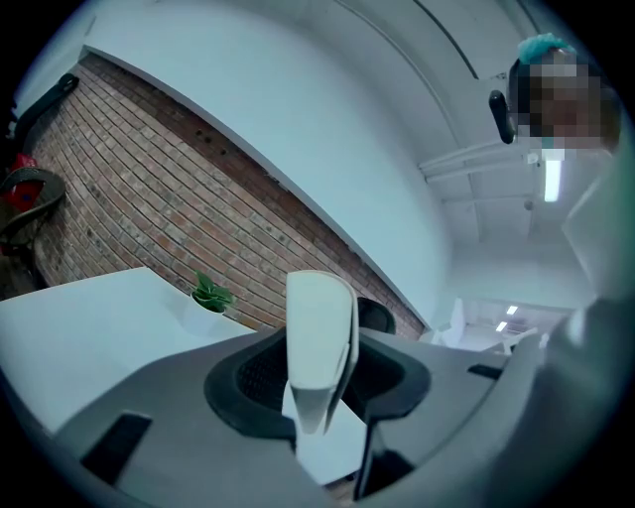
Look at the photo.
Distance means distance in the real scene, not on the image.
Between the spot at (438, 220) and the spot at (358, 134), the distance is 1651 mm.
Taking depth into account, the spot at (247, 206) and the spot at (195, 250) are 335 mm apart.
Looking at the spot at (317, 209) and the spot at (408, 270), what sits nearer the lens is the spot at (317, 209).
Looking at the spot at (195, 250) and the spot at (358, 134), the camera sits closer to the spot at (195, 250).
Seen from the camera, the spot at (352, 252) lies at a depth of 1086 mm.
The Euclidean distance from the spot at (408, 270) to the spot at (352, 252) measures 658 mm.
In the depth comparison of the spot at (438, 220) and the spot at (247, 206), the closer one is the spot at (247, 206).
